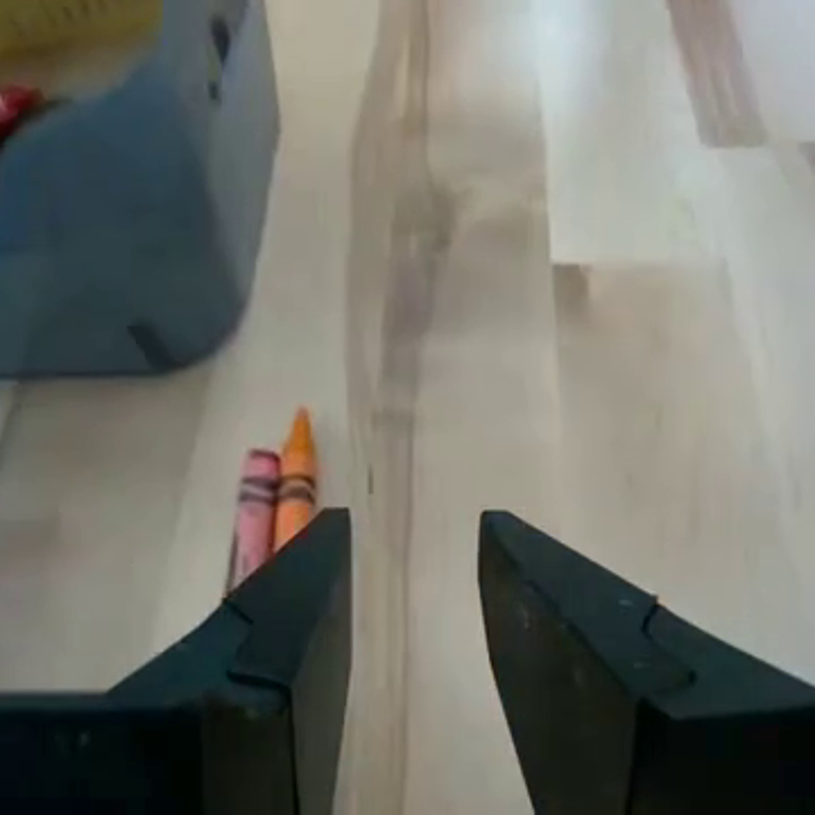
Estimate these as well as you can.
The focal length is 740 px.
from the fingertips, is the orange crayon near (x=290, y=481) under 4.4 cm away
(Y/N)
N.

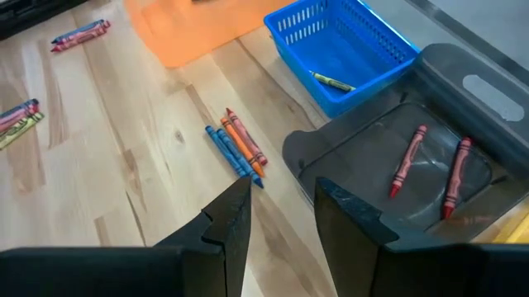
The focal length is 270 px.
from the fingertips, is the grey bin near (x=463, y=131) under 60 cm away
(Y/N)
Y.

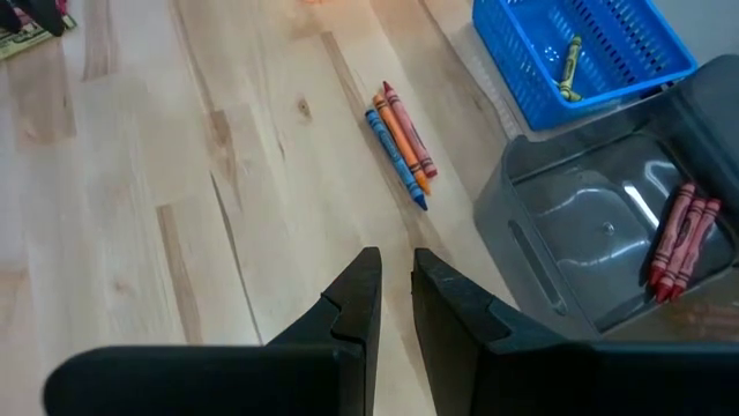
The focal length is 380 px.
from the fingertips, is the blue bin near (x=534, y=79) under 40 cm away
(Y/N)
Y.

